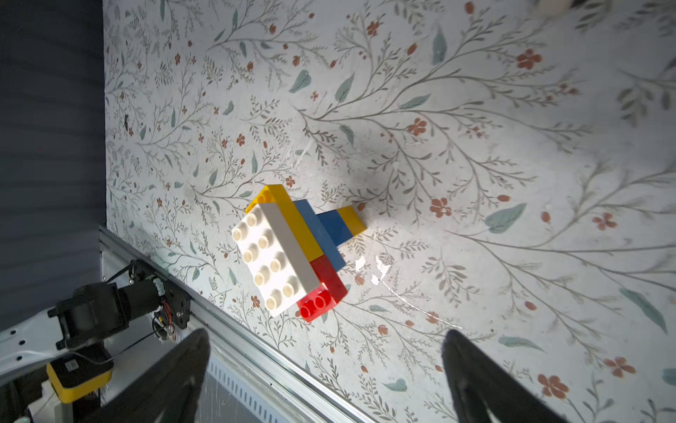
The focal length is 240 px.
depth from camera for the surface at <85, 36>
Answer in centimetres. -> 50.5 cm.
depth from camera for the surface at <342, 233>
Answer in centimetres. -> 22.6 cm.
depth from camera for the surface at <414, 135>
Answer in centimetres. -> 23.3 cm.
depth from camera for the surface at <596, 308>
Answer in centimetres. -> 18.2 cm.
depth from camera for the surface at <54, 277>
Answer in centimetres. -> 58.4 cm.
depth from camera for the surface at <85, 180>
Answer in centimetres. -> 57.3 cm.
